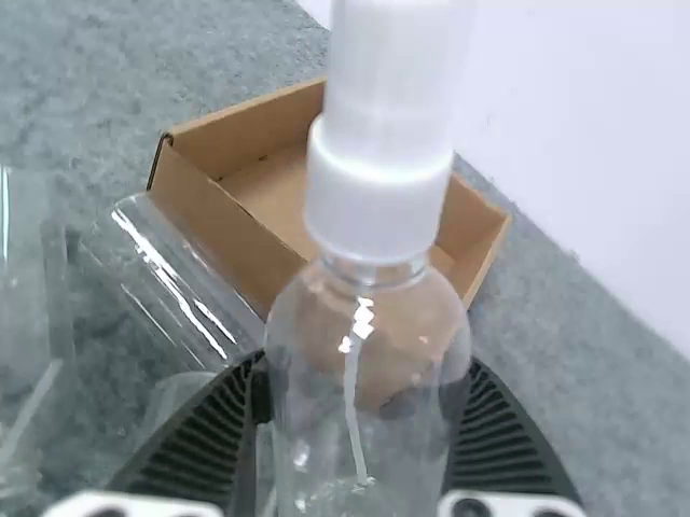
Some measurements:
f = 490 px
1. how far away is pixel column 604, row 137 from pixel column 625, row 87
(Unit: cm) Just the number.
3.6
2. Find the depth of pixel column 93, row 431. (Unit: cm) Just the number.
17.9
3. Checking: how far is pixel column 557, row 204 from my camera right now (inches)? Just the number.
15.6
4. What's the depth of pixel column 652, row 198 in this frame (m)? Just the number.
0.359
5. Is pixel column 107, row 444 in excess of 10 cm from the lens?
yes
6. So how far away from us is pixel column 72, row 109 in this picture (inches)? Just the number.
10.7
